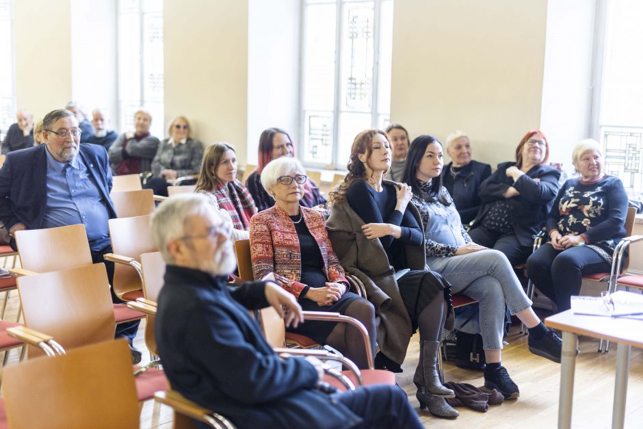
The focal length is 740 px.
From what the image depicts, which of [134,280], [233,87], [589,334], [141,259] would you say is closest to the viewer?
[589,334]

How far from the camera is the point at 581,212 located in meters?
4.95

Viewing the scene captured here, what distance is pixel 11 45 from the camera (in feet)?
35.1

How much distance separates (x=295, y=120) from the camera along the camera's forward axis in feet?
25.6

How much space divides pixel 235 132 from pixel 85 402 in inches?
219

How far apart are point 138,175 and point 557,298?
140 inches

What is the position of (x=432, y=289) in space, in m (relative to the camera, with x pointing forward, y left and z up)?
(3.69, -0.55, -0.37)

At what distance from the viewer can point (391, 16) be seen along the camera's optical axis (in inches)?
270

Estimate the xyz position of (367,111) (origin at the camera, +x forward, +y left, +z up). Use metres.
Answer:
(7.16, -0.45, 1.00)

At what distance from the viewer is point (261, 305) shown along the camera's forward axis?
2.47 meters

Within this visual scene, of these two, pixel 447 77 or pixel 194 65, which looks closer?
pixel 447 77

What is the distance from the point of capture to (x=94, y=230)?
14.9 feet

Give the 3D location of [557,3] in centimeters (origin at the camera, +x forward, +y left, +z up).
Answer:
(539, -172, 154)

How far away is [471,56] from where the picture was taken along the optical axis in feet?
18.8

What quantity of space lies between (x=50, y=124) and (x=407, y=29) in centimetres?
305

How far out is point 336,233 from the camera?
386 centimetres

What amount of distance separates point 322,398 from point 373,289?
152 cm

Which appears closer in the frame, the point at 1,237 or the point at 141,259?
the point at 141,259

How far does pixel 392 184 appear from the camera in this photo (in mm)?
4082

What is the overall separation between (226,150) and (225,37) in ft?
11.1

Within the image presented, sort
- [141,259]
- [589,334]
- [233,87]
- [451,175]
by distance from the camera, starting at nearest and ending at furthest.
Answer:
[589,334], [141,259], [451,175], [233,87]

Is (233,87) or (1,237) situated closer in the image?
(1,237)

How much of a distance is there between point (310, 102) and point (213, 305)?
19.0 feet
